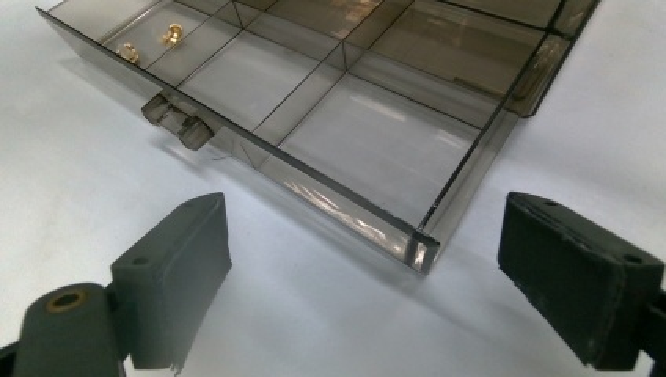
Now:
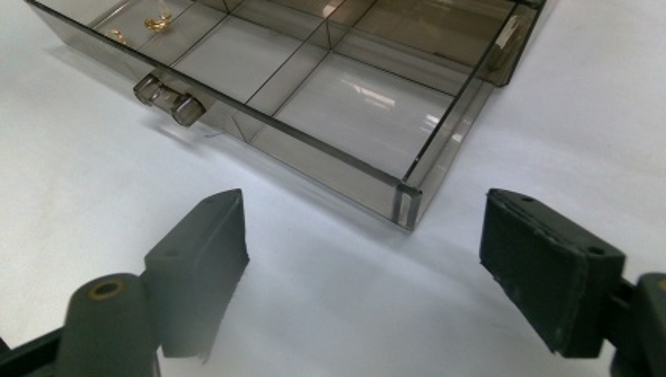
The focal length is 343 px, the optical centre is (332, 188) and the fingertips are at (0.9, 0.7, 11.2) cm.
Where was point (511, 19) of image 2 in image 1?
[541, 49]
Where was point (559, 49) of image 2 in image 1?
[591, 77]
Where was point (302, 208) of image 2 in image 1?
[309, 242]
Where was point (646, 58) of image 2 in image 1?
out of view
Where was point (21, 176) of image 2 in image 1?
[26, 193]
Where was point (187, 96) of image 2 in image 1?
[196, 119]
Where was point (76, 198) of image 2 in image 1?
[79, 219]
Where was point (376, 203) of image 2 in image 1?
[388, 243]
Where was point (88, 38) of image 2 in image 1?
[99, 54]
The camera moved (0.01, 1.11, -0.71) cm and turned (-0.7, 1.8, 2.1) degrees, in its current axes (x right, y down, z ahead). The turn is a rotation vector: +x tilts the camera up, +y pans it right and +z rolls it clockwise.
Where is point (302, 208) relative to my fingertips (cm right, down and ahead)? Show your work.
Same point in image 1: (309, 242)
Lens distortion: small
With the camera's turn undone = (309, 242) rotated by (0.7, -1.8, -2.1) degrees = (300, 239)
Disparity in y = 239 - 208 = 31 px
Pixels from centre = 239 - 188 = 51 px
Depth = (focal length · move down - pixels from centre · move ahead) / disparity = (343 · 1.11 - 51 · (-0.71)) / 31 = (380.73 - (-36.21)) / 31 = 416.94 / 31 = 13.4 cm
Right of the camera = (x - centre x) · depth / focal length = (302 - 332) · 13.4 / 343 = -1.2 cm
Down from the camera = (y - centre y) · depth / focal length = (208 - 188) · 13.4 / 343 = 0.8 cm
From the fingertips = (right, down, depth) - fingertips = (-1.2, 0.8, 13.4) - (0.9, 0.7, 11.2) = (-2.1, 0.1, 2.2) cm
Between the fingers? no
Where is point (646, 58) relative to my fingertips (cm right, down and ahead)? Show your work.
Same point in image 1: out of view, so can't triangulate
Depth by eye ≈ 15.4 cm
Right of the camera = (x - centre x) · depth / focal length = (646 - 332) · 15.4 / 343 = 14.1 cm
Down from the camera = (y - centre y) · depth / focal length = (58 - 188) · 15.4 / 343 = -5.8 cm
From the fingertips = (right, down, depth) - fingertips = (14.1, -5.8, 15.4) - (0.9, 0.7, 11.2) = (13.2, -6.5, 4.2) cm
Between the fingers? no
